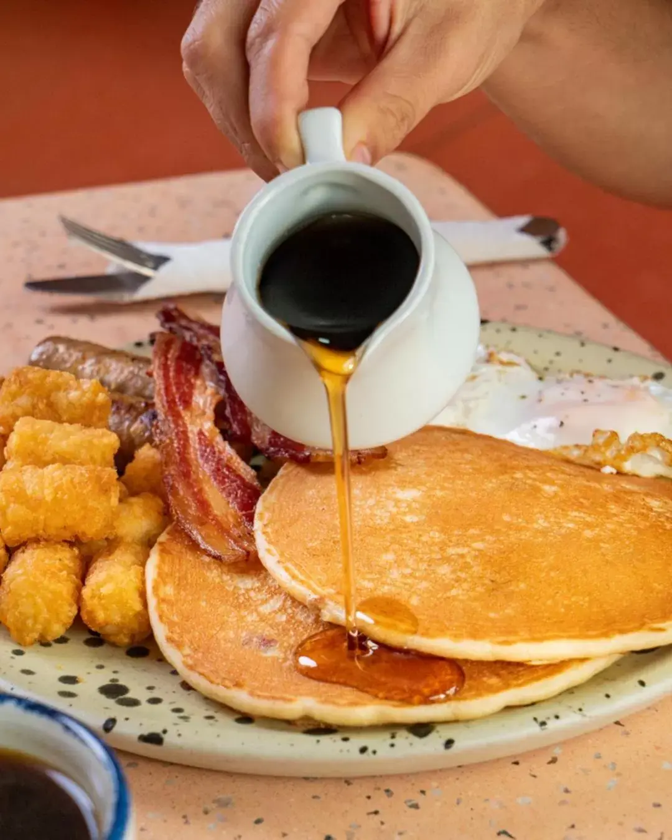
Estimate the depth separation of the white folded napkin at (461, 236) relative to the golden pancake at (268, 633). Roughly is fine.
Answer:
8 inches.
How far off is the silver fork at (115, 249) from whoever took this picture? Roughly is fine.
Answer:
24 inches.
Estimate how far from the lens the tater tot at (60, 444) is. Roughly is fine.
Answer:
18 inches.
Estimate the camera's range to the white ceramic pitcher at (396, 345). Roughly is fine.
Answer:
15 inches.
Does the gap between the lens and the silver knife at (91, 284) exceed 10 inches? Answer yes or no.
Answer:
Yes.
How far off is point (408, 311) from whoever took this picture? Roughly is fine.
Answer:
15 inches.
